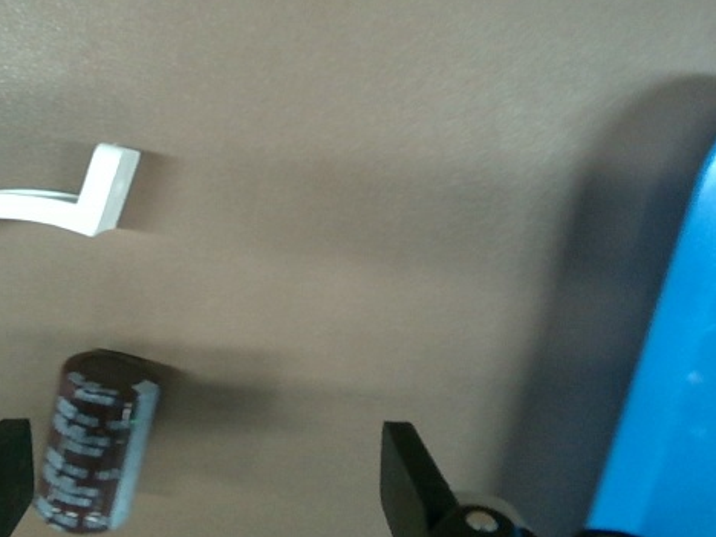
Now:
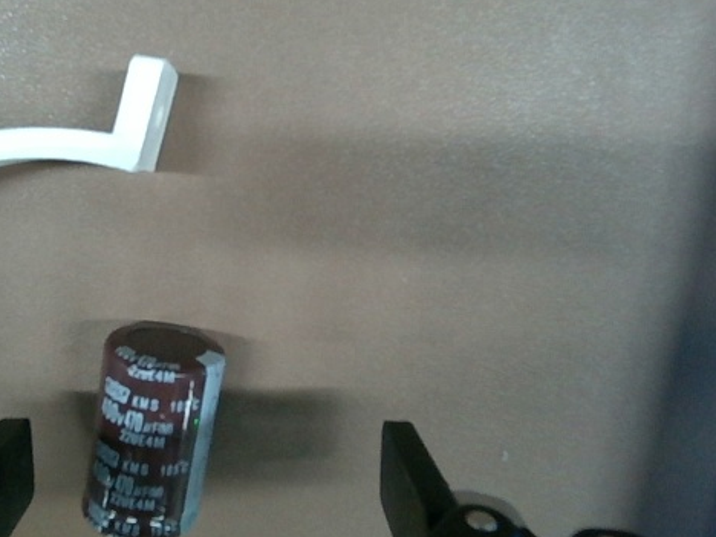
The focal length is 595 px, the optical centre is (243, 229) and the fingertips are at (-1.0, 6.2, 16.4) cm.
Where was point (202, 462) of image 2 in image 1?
[135, 470]
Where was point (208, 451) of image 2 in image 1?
[145, 461]
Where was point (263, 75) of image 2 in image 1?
[212, 157]
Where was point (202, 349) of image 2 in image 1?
[140, 378]
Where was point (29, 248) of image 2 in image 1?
[4, 283]
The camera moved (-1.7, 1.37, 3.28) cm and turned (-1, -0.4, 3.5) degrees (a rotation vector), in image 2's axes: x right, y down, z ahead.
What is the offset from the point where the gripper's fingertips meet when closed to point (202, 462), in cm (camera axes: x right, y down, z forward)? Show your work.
Same point in image 1: (135, 470)
Lens distortion: small
With the camera's turn undone = (135, 470) rotated by (1, 0.4, -3.5) degrees = (154, 464)
Parallax in x = 154 - 202 = -48 px
Pixels from centre = 154 - 243 = -89 px
Depth = (focal length · move right - pixels from centre · move ahead) / parallax = (595 · (-1.7) - (-89) · 3.28) / (-48) = (-1011.5 - (-291.92)) / (-48) = -719.58 / (-48) = 15.0 cm
Right of the camera = (x - centre x) · depth / focal length = (202 - 243) · 15.0 / 595 = -1.0 cm
Down from the camera = (y - centre y) · depth / focal length = (462 - 229) · 15.0 / 595 = 5.9 cm
Offset = (right, down, depth) - fingertips = (-1.0, 5.9, 15.0) - (-1.0, 6.2, 16.4) = (0.0, -0.3, -1.4) cm
Between the fingers? yes
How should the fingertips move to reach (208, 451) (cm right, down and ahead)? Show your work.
Same point in image 1: (145, 461)
Lens distortion: small
With the camera's turn undone = (145, 461) rotated by (1, 0.4, -3.5) degrees = (164, 454)
Parallax in x = 164 - 208 = -44 px
Pixels from centre = 164 - 243 = -79 px
Depth = (focal length · move right - pixels from centre · move ahead) / parallax = (595 · (-1.7) - (-79) · 3.28) / (-44) = (-1011.5 - (-259.12)) / (-44) = -752.38 / (-44) = 17.1 cm
Right of the camera = (x - centre x) · depth / focal length = (208 - 243) · 17.1 / 595 = -1.0 cm
Down from the camera = (y - centre y) · depth / focal length = (451 - 229) · 17.1 / 595 = 6.4 cm
Offset = (right, down, depth) - fingertips = (-1.0, 6.4, 17.1) - (-1.0, 6.2, 16.4) = (0.0, 0.2, 0.7) cm
Between the fingers? maybe
